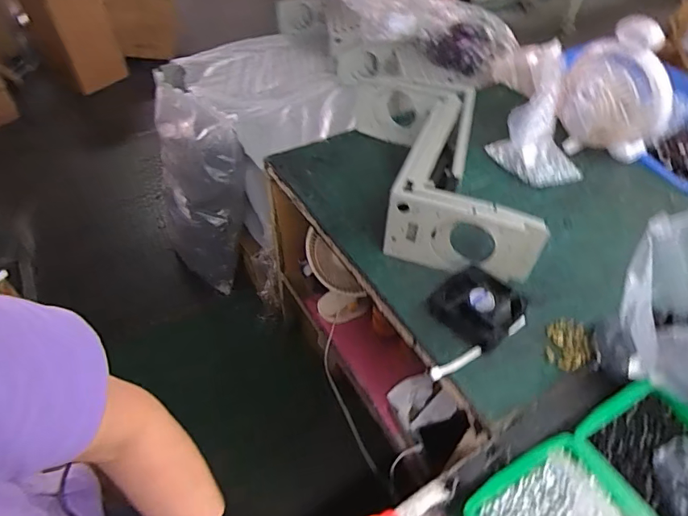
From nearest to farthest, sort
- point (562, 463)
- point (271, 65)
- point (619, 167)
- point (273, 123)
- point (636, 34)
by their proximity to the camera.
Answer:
point (562, 463), point (636, 34), point (619, 167), point (273, 123), point (271, 65)

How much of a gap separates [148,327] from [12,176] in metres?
1.069

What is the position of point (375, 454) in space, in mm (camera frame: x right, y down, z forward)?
(90, 568, 1305)

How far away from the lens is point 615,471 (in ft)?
1.849

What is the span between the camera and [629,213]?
3.586 ft

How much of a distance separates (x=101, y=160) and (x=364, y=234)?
1.881 metres

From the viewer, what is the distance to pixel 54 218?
2.118m

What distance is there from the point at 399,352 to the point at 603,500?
0.704m

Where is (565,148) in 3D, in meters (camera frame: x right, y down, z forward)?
(0.569, -0.280, 1.155)

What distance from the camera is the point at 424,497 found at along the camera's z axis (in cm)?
59.8

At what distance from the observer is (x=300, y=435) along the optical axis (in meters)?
1.482

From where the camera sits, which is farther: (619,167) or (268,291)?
(268,291)

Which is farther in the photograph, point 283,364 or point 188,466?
point 283,364

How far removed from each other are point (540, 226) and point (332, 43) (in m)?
1.408

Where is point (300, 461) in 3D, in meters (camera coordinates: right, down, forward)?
(-0.136, 0.642, 1.424)

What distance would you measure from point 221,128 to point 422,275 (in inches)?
36.36

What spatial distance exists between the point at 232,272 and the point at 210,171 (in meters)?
0.473

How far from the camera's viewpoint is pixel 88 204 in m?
2.156

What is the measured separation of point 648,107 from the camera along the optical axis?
3.387 feet

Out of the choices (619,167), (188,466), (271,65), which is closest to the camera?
(188,466)

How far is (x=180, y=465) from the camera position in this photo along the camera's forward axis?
0.432 metres

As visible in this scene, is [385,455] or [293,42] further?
[293,42]

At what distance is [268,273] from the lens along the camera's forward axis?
1.582 m
